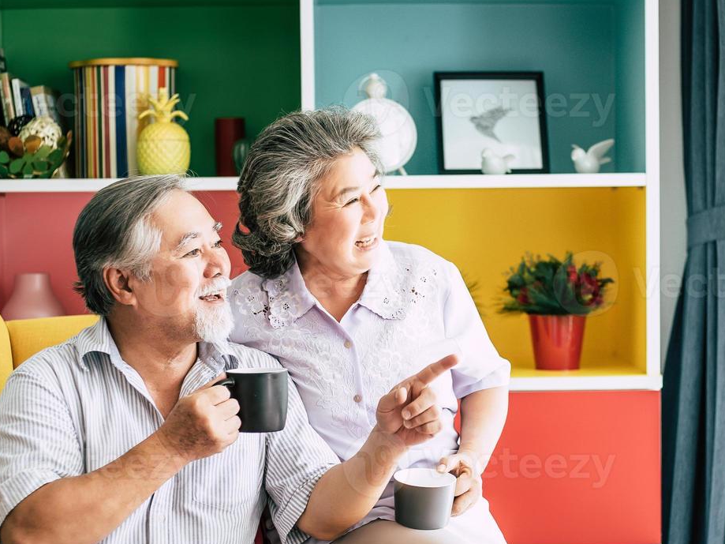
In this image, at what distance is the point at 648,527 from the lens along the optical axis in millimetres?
2277

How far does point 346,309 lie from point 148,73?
1.03 m

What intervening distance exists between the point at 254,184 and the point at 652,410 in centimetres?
111

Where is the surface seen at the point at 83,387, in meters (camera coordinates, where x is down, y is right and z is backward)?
(0.18, -0.43, -1.52)

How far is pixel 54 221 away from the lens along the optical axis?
8.77 ft

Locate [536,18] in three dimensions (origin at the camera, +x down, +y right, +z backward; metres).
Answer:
(-0.68, 0.47, -2.62)

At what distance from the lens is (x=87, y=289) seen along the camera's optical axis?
5.19 feet

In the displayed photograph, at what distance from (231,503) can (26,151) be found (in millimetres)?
1201

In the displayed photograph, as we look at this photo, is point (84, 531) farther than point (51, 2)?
No

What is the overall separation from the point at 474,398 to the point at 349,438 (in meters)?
0.27

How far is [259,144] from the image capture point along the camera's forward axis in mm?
1812

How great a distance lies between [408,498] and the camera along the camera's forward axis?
146 cm

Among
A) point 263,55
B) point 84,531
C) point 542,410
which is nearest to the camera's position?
point 84,531

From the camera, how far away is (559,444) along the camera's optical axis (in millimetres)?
2254

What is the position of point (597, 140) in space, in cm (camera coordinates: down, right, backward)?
(-36, 64, -262)

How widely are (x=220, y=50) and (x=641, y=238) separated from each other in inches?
48.0

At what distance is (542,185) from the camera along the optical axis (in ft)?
7.39

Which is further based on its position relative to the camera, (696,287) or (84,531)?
(696,287)

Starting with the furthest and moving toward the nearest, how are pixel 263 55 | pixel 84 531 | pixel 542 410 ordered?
pixel 263 55 > pixel 542 410 > pixel 84 531

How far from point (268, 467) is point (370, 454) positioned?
0.22 meters

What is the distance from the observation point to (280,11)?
263 centimetres

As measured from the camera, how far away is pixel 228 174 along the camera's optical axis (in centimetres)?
252
